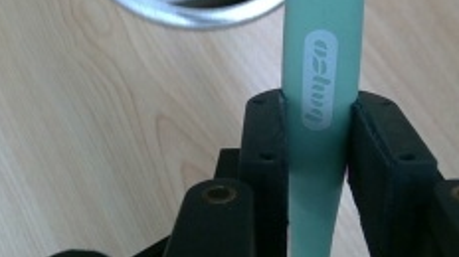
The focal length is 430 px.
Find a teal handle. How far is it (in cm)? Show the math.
Position in the image: (323, 22)
Opposite edges: (286, 97), (355, 100)
Size in pixels = √((355 − 286)² + (100 − 97)²) = 69 px
Actual size ≈ 1.5 cm
Depth = focal length × actual size / size in pixels = 430 × 1.5 / 69 = 9.3 cm
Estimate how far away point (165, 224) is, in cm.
21.3
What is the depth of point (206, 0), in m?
0.24
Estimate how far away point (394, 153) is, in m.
0.08
